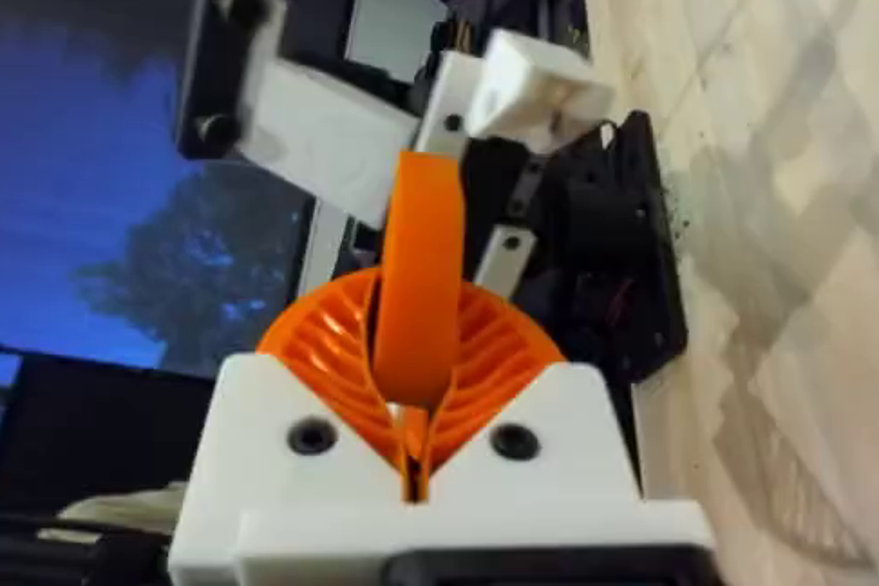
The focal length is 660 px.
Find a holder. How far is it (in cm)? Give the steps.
Position in the image: (532, 84)
Opposite edges: (527, 144), (557, 46)
Size in pixels = √((557 − 527)² + (144 − 46)²) = 102 px
Real size ≈ 3.9 cm
Distance from the camera = focal length × real size ÷ size in pixels = 660 × 3.9 ÷ 102 = 25.2 cm
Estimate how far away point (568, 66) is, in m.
0.245
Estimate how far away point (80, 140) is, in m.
2.254
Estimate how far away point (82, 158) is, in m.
2.235
